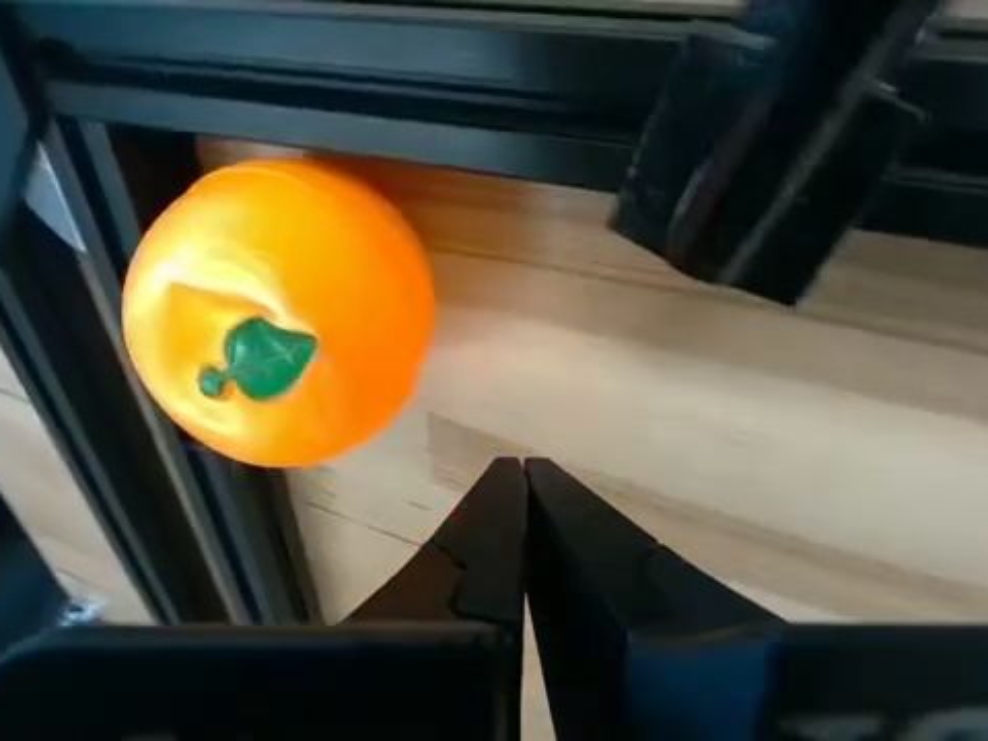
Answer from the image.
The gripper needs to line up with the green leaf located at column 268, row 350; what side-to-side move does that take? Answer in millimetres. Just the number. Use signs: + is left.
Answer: +39
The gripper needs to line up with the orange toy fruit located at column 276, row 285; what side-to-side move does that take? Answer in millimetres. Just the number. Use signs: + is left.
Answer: +37
